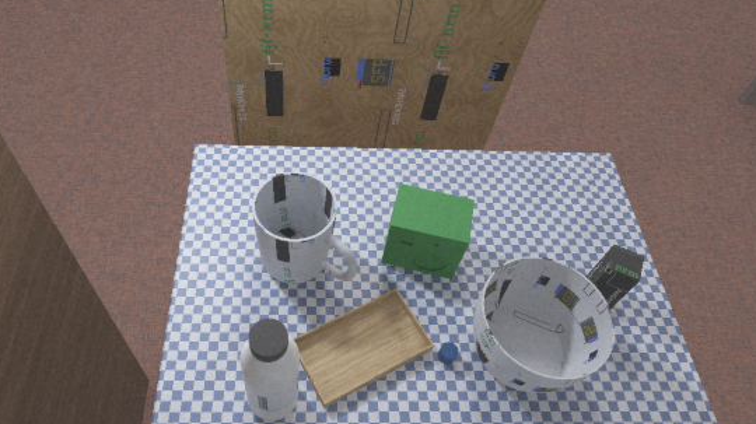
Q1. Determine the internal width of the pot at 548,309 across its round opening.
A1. approx. 4.5 in

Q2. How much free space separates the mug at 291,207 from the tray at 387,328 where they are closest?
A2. approx. 1.2 in

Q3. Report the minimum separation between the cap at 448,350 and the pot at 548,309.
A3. approx. 0.7 in

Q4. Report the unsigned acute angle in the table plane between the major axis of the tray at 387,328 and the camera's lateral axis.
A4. approx. 31°

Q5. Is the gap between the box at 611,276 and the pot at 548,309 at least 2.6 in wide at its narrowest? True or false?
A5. false

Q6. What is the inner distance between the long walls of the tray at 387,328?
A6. approx. 2.6 in

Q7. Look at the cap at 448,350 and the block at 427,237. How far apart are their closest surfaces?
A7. approx. 3.1 in

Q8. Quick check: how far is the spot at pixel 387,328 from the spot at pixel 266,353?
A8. approx. 7.7 in

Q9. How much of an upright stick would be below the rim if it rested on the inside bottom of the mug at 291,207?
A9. approx. 3.6 in

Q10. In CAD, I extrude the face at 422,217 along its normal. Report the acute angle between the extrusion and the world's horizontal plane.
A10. approx. 90°

